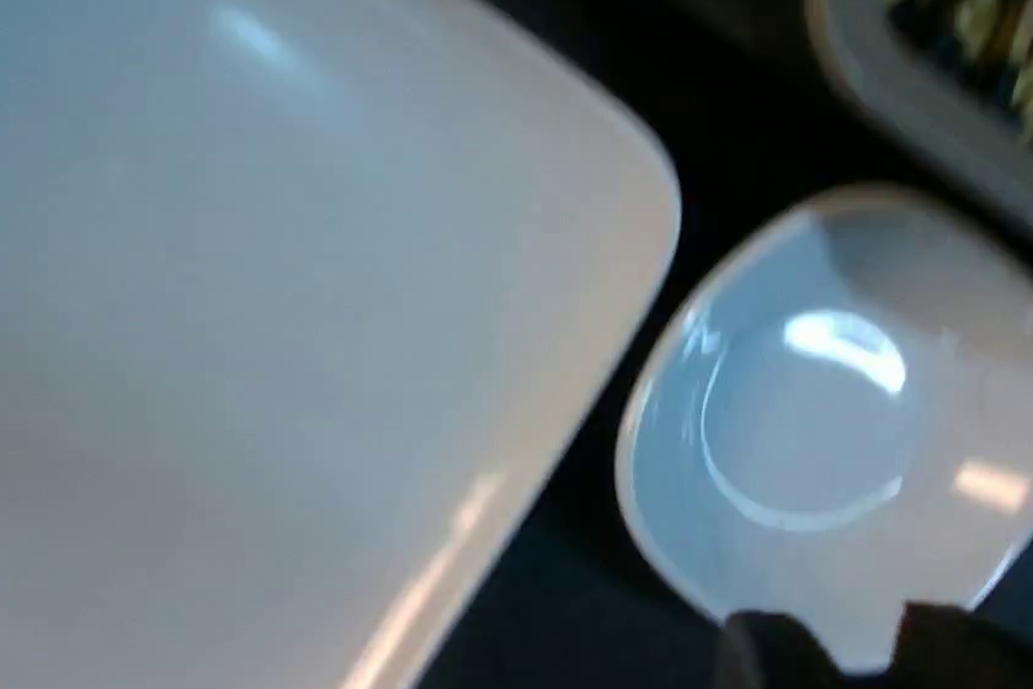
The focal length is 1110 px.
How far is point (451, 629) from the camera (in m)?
0.294
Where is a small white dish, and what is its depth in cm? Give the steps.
Position in the image: (857, 434)
Edges: (705, 612), (995, 246)
Size in pixels = √((995 - 705)² + (612 - 246)²) = 467 px
True size ≈ 12.1 cm
Distance = focal length · true size / size in pixels = 1110 · 12.1 / 467 = 28.8 cm
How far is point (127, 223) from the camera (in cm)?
25.9
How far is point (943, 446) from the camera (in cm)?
32.0
